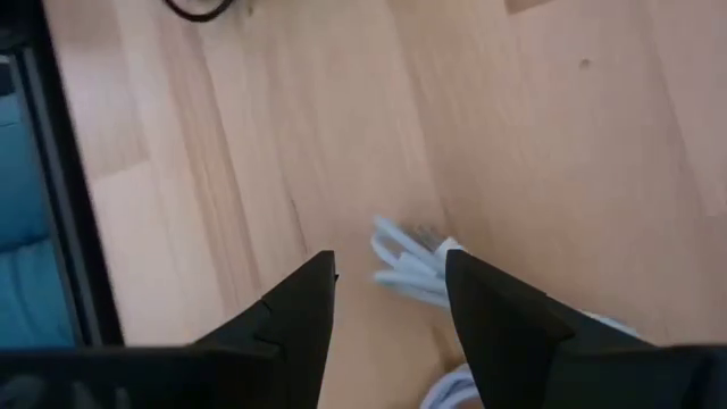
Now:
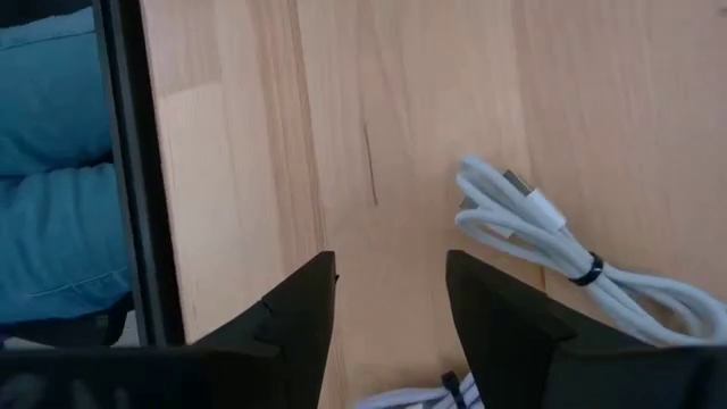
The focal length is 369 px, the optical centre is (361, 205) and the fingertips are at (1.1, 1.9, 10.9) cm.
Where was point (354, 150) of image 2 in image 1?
[283, 220]
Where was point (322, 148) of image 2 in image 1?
[252, 219]
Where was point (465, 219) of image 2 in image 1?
[383, 277]
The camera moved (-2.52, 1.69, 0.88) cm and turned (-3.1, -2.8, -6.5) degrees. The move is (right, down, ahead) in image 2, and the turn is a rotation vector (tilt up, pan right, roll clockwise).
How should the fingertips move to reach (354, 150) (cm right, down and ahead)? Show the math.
Same point in image 1: (283, 220)
Lens distortion: small
Corrected for the turn = (283, 220) rotated by (3.1, 2.8, 6.5) degrees = (302, 192)
Disparity in x = 302 − 354 = -52 px
Pixels from centre = 302 − 361 = -59 px
Depth = (focal length × move right − pixels from centre × move ahead) ÷ disparity = (369 × (-2.52) − (-59) × 0.88) ÷ (-52) = (-929.88 − (-51.92)) ÷ (-52) = -877.96 ÷ (-52) = 16.9 cm
Right of the camera = (x − centre x) × depth ÷ focal length = (354 − 361) × 16.9 ÷ 369 = -0.3 cm
Down from the camera = (y − centre y) × depth ÷ focal length = (150 − 205) × 16.9 ÷ 369 = -2.5 cm
Offset = (right, down, depth) − fingertips = (-0.3, -2.5, 16.9) − (1.1, 1.9, 10.9) = (-1.4, -4.4, 6.0) cm
If I closed now, would that point be between the fingertips? no
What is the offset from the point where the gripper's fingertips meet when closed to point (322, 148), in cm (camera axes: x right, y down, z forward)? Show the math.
Same point in image 1: (252, 219)
Lens distortion: small
Corrected for the turn = (252, 219) rotated by (3.1, 2.8, 6.5) degrees = (272, 188)
Disparity in x = 272 − 322 = -50 px
Pixels from centre = 272 − 361 = -89 px
Depth = (focal length × move right − pixels from centre × move ahead) ÷ disparity = (369 × (-2.52) − (-89) × 0.88) ÷ (-50) = (-929.88 − (-78.32)) ÷ (-50) = -851.56 ÷ (-50) = 17.0 cm
Right of the camera = (x − centre x) × depth ÷ focal length = (322 − 361) × 17.0 ÷ 369 = -1.8 cm
Down from the camera = (y − centre y) × depth ÷ focal length = (148 − 205) × 17.0 ÷ 369 = -2.6 cm
Offset = (right, down, depth) − fingertips = (-1.8, -2.6, 17.0) − (1.1, 1.9, 10.9) = (-2.9, -4.5, 6.1) cm
If I closed now, would that point be between the fingertips? no
